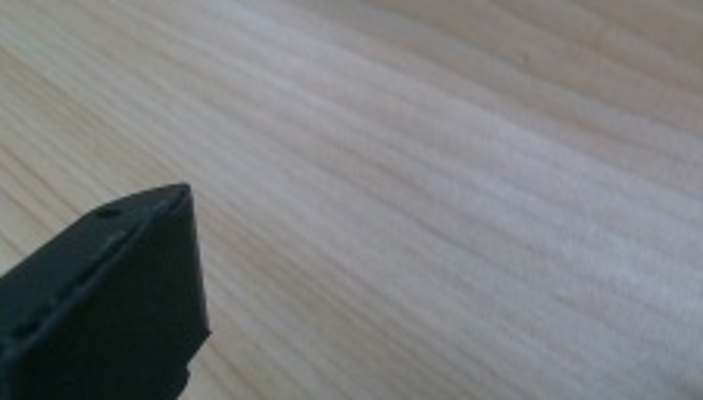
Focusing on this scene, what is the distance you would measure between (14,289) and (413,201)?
0.272 feet

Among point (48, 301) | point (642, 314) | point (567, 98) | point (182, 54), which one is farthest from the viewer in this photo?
point (182, 54)

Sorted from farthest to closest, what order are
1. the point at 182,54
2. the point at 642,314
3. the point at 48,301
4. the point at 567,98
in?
the point at 182,54 > the point at 567,98 > the point at 642,314 > the point at 48,301

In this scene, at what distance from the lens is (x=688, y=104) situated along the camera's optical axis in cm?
14.0

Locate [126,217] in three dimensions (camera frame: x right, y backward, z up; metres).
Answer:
(-0.024, -0.081, -0.002)

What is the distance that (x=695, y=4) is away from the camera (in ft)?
0.501

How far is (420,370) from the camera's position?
124mm

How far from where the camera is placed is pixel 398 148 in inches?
5.74

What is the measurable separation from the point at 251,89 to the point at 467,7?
0.180ft

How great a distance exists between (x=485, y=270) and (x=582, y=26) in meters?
0.067

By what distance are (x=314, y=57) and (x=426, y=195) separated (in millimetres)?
46

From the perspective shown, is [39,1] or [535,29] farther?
[39,1]

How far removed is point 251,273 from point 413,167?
39mm

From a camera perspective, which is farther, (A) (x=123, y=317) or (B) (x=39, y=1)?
(B) (x=39, y=1)

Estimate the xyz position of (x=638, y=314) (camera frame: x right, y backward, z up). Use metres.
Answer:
(0.054, -0.121, -0.021)

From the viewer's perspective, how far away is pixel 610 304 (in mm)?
123

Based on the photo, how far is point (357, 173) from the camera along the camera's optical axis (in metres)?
0.145

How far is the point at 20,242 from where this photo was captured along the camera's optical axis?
0.488 feet

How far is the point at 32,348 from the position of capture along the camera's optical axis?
6.3cm

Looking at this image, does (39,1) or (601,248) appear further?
(39,1)

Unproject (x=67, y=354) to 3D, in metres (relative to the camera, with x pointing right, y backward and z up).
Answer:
(-0.025, -0.067, -0.014)

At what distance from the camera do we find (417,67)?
0.155 m

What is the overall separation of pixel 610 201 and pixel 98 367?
99 mm
